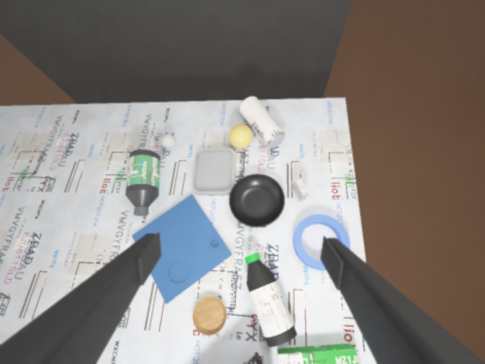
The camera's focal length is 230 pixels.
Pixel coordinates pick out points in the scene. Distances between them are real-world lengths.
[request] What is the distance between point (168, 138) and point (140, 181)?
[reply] About 13.3 cm.
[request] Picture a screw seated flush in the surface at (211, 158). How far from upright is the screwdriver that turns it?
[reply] About 0 degrees.
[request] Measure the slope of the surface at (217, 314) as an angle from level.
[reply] About 0 degrees.
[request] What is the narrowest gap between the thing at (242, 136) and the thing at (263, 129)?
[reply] About 0.9 cm.
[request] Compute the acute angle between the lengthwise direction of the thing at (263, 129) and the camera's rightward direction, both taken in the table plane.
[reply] About 59 degrees.
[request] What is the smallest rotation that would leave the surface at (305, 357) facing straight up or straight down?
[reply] About 1 degree.
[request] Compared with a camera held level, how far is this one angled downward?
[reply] About 67 degrees.
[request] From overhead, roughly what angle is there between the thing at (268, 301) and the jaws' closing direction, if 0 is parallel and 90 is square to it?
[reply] About 68 degrees.
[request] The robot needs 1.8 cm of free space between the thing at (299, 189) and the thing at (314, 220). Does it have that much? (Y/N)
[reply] Y.
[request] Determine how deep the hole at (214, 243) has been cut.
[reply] About 0.7 cm.
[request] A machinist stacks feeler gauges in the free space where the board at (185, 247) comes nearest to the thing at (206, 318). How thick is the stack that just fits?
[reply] About 3.3 cm.
